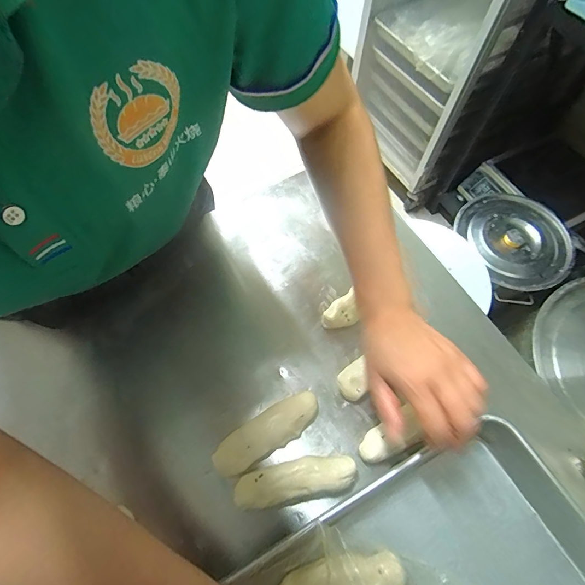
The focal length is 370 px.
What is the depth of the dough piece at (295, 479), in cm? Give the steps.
Edges: (233, 496), (356, 466)
Physical size ≈ 13.1 cm
Apparent size = √((356 - 233)² + (496 - 466)²) = 127 px
Depth = focal length · physical size / apparent size = 370 · 13.1 / 127 = 38.2 cm
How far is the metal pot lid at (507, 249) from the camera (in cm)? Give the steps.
Edges: (454, 230), (568, 230)
Physical size ≈ 32.5 cm
Apparent size = 568 - 454 = 114 px
Depth = focal length · physical size / apparent size = 370 · 32.5 / 114 = 105.5 cm
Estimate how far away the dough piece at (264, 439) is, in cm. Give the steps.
Edges: (214, 467), (316, 399)
Physical size ≈ 13.4 cm
Apparent size = √((316 - 214)² + (467 - 399)²) = 123 px
Depth = focal length · physical size / apparent size = 370 · 13.4 / 123 = 40.3 cm
